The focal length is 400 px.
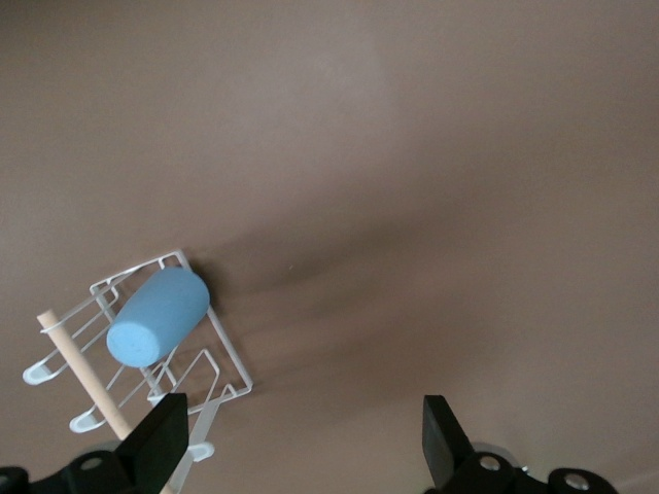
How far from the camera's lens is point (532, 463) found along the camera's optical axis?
2.060ft

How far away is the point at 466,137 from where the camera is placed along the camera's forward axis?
47.5 centimetres

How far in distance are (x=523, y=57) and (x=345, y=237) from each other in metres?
0.291

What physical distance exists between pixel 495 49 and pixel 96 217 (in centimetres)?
51.8

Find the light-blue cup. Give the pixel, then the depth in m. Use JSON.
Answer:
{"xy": [158, 317], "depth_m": 0.395}

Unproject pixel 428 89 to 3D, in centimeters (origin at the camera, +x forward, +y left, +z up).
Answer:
(45.8, -11.1, 18.7)

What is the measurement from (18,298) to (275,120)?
421 millimetres

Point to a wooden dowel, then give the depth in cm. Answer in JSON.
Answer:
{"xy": [87, 373], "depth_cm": 37.8}

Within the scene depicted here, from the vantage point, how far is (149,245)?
1.674 feet

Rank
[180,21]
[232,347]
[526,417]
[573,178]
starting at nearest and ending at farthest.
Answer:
[180,21], [573,178], [232,347], [526,417]

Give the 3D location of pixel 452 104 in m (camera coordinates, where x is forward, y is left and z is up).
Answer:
(0.463, -0.140, 0.172)

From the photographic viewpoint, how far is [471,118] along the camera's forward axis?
46.8cm

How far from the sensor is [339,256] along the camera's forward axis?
51.8 cm

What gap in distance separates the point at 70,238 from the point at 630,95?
0.705 meters

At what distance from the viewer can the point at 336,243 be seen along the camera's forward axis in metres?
0.513

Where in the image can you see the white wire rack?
(224, 351)

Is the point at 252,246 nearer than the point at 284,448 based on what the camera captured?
Yes

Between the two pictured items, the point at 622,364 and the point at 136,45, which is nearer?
the point at 136,45

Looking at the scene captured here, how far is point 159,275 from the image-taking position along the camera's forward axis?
1.532ft

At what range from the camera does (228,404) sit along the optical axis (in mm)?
586
